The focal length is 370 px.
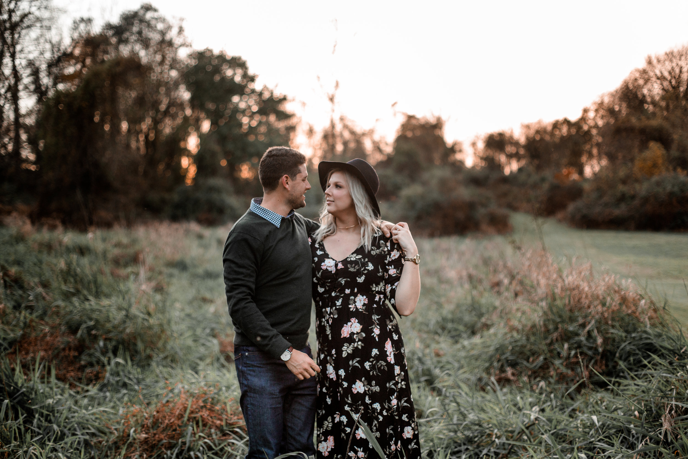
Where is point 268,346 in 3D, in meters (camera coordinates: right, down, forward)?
(-0.35, 0.55, 1.73)

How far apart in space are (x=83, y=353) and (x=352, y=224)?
10.0 feet

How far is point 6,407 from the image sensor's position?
2.50m

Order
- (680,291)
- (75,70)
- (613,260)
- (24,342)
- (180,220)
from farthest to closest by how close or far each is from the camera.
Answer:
(180,220)
(75,70)
(613,260)
(24,342)
(680,291)

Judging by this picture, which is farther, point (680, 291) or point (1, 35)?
point (1, 35)

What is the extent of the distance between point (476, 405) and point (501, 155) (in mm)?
16585

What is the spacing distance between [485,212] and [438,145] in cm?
833

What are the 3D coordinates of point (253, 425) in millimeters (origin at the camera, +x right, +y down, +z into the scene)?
(-444, 963, 1812)

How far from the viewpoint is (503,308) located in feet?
14.2

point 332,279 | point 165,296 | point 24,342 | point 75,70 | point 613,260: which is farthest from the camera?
point 75,70

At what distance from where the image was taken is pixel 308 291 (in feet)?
6.60

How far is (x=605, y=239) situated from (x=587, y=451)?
370 centimetres

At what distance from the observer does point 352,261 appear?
6.77ft

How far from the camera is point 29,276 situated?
4465mm

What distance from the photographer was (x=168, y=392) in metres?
2.94

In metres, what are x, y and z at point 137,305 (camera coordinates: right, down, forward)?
(-2.25, 0.83, 4.00)

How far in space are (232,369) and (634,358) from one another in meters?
3.47

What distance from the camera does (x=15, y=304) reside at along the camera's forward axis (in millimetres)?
4027

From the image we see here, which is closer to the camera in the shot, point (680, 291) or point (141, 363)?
point (680, 291)

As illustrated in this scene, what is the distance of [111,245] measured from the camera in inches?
299

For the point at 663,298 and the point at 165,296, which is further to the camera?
the point at 165,296

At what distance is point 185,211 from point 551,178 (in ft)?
50.1

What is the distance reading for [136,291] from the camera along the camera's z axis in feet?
14.0
